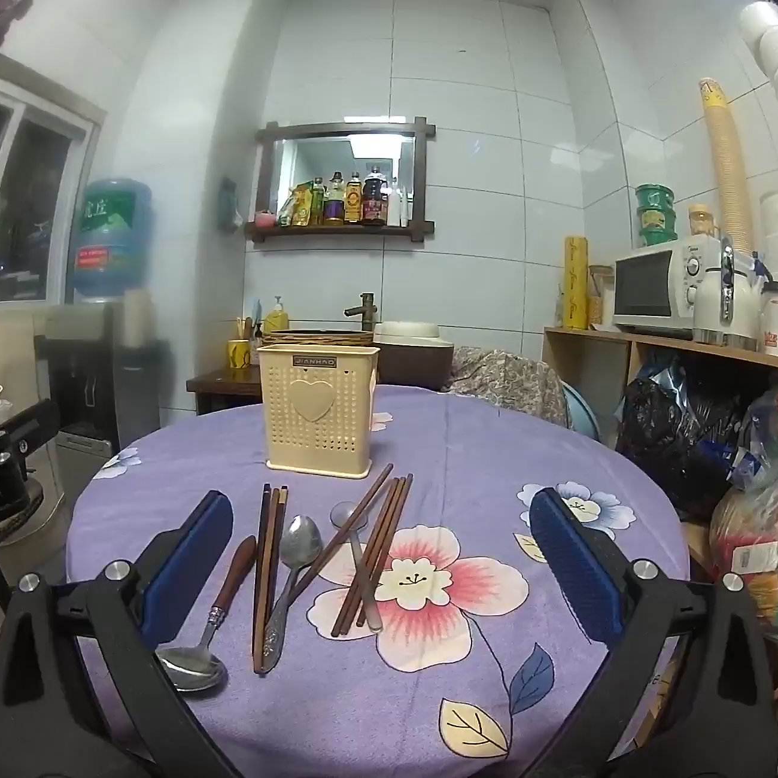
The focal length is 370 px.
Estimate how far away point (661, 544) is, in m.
0.26
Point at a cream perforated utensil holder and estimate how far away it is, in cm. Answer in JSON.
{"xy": [318, 390], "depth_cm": 41.9}
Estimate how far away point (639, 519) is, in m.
0.31
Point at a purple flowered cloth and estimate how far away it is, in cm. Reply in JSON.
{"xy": [481, 660], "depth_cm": 17.3}
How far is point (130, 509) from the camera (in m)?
0.30
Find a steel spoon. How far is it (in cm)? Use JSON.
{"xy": [195, 668], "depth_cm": 14.1}
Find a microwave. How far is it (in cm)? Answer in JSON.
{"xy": [657, 279], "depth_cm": 77.8}
